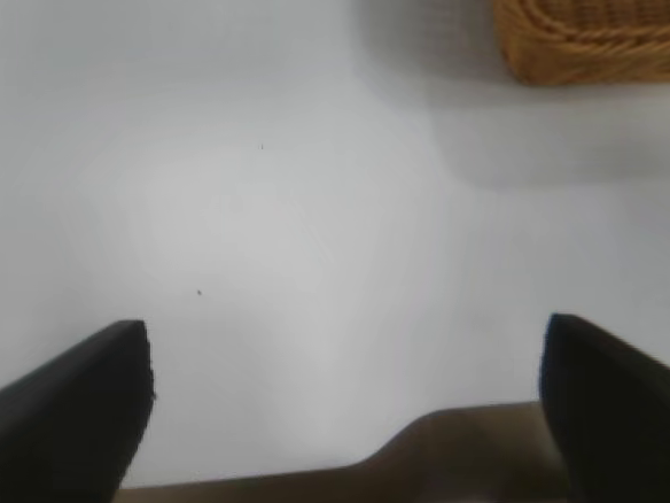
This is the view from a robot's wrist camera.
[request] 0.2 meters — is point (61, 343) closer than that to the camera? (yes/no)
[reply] no
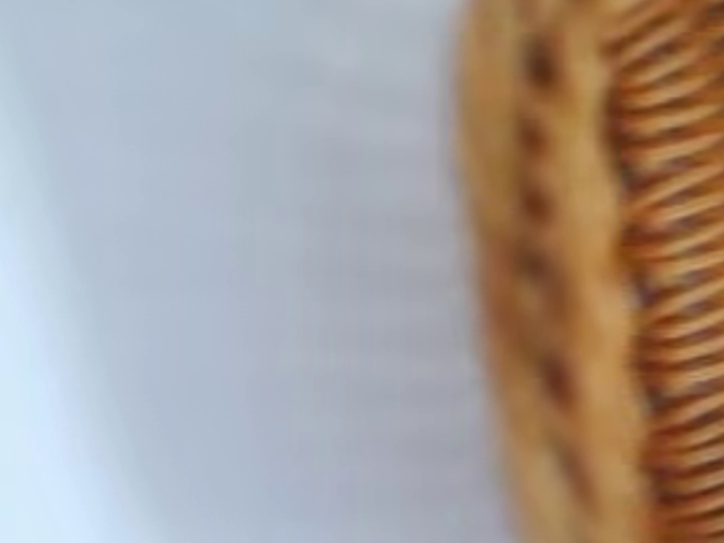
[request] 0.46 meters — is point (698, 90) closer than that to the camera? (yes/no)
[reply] yes
